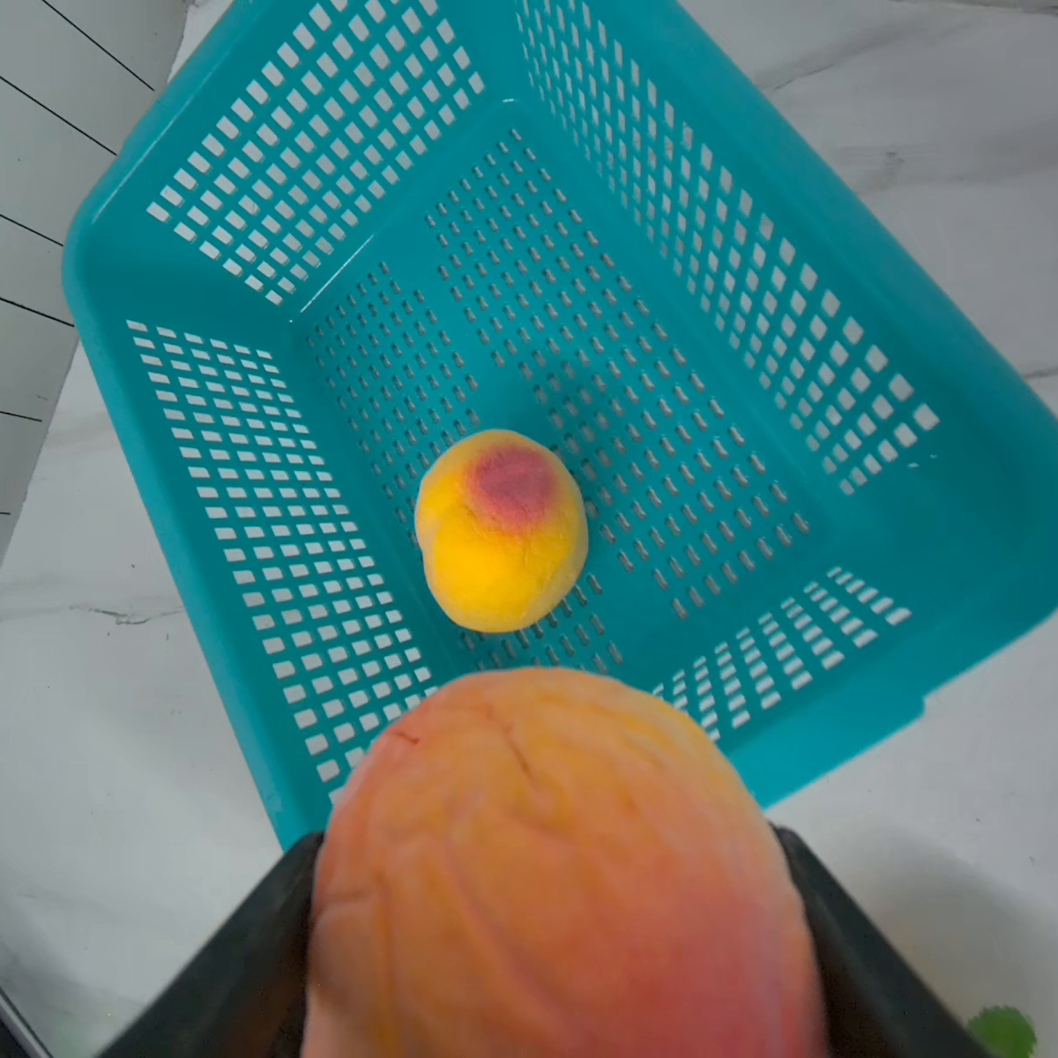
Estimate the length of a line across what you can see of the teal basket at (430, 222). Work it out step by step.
Physical size ≈ 27.8 cm
Edge pixels: (159, 536), (897, 246)
Size in the image = sqrt((897 - 159)^2 + (536 - 246)^2) = 793 px
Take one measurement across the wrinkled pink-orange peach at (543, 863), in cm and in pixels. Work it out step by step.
Physical size ≈ 5.5 cm
Edge pixels: (317, 863), (785, 863)
Size in the image = 785 - 317 = 468 px
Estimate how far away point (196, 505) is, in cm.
25.6
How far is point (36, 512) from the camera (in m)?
0.441
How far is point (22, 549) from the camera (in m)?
0.443
